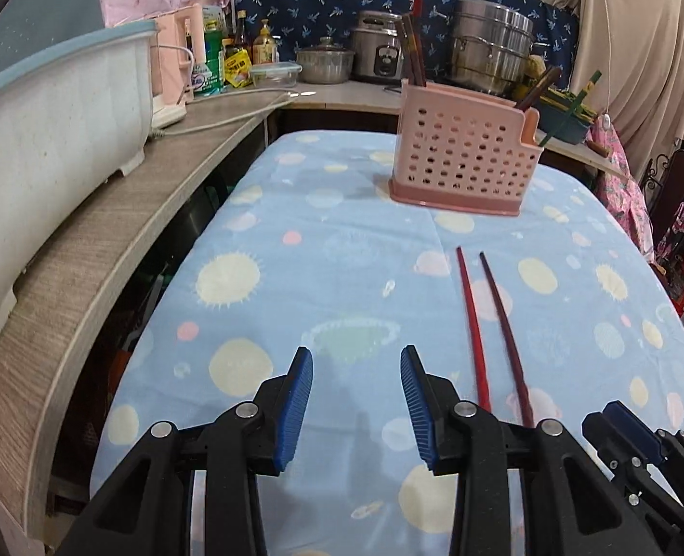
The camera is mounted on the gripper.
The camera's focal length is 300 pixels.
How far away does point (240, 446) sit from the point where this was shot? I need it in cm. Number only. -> 6.2
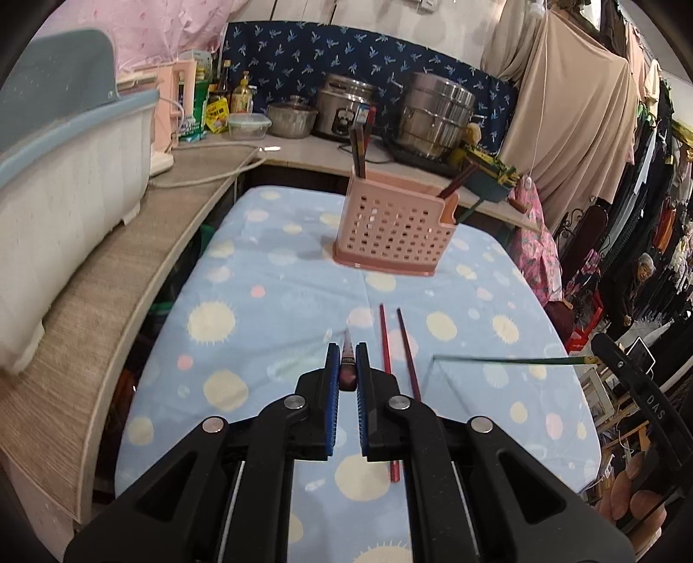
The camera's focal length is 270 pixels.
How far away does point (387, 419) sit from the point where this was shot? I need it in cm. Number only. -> 7.2
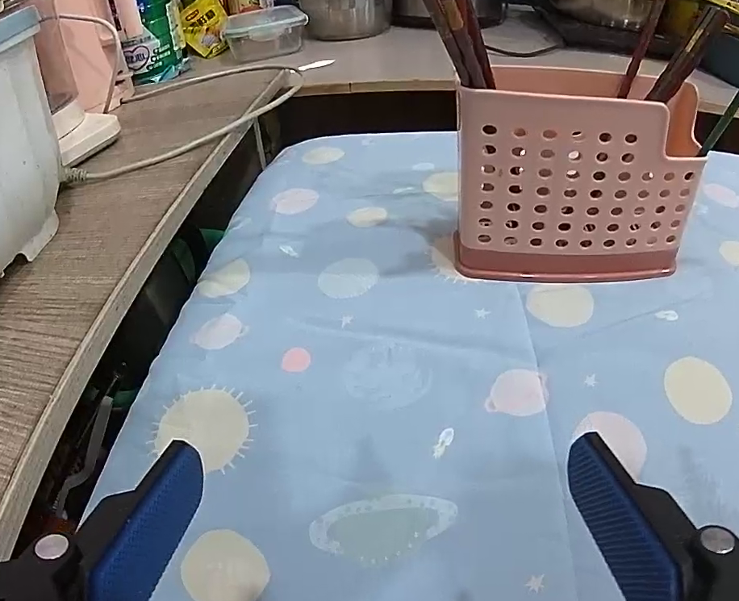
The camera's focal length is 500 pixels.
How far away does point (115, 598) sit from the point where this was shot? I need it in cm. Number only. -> 6.7
